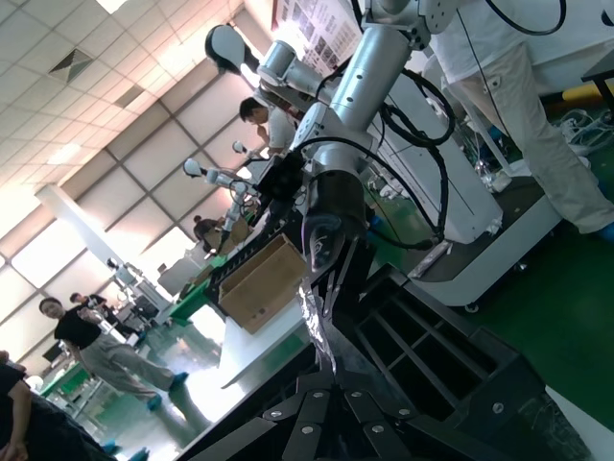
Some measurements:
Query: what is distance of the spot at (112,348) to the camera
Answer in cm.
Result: Close to 338.5 cm.
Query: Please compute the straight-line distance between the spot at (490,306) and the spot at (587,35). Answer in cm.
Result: Roughly 169.1 cm.
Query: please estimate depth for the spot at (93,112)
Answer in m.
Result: The camera is 5.635 m from the spot at (93,112).
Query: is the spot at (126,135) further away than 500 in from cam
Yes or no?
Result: No
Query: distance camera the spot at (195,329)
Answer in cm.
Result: The camera is 506.2 cm from the spot at (195,329).
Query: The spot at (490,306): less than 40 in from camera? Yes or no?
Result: No
